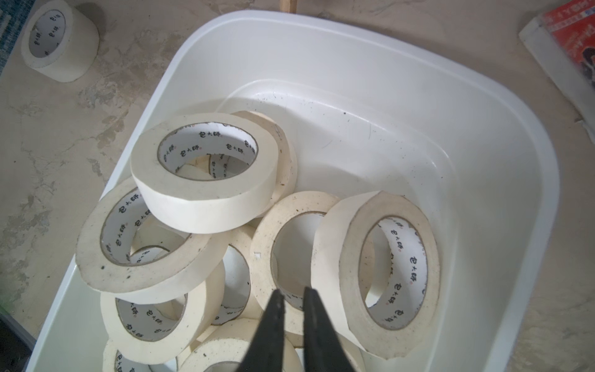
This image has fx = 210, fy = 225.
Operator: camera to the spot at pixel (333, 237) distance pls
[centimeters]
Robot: 16.3
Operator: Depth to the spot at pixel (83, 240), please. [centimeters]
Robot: 17.0
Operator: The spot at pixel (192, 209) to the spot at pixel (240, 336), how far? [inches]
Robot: 4.5
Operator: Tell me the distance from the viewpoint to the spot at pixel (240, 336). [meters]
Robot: 0.183
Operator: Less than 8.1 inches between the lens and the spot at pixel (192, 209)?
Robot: yes
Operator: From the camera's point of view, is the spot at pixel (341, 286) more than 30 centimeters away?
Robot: no
